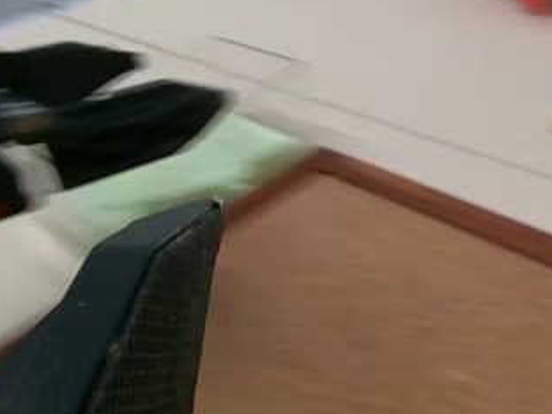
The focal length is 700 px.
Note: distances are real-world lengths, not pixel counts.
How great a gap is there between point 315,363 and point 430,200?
0.362ft

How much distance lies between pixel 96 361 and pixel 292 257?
25.6cm

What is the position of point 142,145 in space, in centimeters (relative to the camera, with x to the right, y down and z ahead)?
(-5.4, -2.5, 28.9)

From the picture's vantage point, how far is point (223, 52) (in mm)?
568

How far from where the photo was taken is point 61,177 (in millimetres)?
275

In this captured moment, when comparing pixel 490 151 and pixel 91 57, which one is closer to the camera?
pixel 91 57

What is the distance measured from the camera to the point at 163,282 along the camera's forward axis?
7.9cm

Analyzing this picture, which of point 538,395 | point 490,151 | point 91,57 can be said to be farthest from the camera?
point 490,151

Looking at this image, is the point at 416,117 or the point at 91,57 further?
the point at 416,117

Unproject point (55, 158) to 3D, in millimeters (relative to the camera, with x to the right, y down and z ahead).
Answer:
(-81, -19, 269)

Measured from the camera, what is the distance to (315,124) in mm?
441

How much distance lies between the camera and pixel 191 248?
0.09m

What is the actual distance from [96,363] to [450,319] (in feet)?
0.73

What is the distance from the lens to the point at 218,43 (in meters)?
0.59

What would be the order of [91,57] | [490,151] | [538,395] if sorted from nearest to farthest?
1. [538,395]
2. [91,57]
3. [490,151]

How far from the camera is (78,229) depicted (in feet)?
1.21

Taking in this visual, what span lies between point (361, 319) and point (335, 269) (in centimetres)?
3.4

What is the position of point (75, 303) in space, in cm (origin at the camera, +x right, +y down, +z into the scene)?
(-2.0, 1.0, 7.3)

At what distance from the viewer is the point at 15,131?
256mm

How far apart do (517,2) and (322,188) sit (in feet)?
1.02

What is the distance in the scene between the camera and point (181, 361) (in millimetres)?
83

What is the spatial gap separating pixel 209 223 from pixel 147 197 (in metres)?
0.29
